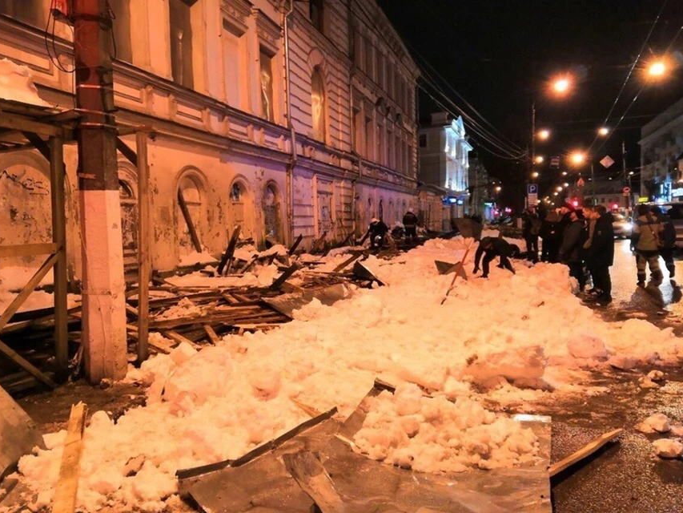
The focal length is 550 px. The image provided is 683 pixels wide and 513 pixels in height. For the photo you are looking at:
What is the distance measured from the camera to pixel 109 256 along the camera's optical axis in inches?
216

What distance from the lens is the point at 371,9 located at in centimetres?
2873

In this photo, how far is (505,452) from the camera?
387 cm

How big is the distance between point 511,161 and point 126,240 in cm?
6211

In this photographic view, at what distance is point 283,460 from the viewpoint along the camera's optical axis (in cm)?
368

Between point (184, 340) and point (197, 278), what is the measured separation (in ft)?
17.4

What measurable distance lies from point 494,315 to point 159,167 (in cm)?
835

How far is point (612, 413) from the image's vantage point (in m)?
4.90

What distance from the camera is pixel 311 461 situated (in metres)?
3.65

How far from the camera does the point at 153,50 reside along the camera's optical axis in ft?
40.5

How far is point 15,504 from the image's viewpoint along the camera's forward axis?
3.31 m

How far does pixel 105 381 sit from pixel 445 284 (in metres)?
6.91

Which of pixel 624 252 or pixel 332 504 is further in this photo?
pixel 624 252

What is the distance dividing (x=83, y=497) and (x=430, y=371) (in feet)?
10.9

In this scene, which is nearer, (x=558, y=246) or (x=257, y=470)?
(x=257, y=470)

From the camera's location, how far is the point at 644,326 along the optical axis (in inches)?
274

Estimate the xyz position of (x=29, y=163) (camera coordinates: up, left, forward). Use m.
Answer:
(1.56, 5.22, 9.11)

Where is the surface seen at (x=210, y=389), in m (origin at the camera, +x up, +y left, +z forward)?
(-1.16, 1.14, 4.76)

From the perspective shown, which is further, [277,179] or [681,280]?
[277,179]

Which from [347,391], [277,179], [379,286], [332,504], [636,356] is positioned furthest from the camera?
[277,179]

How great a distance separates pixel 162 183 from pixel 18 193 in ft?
12.6

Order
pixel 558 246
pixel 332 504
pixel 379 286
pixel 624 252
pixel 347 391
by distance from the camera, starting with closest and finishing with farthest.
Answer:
1. pixel 332 504
2. pixel 347 391
3. pixel 379 286
4. pixel 558 246
5. pixel 624 252

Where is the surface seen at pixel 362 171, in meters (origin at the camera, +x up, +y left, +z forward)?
(4.33, -1.06, 27.82)
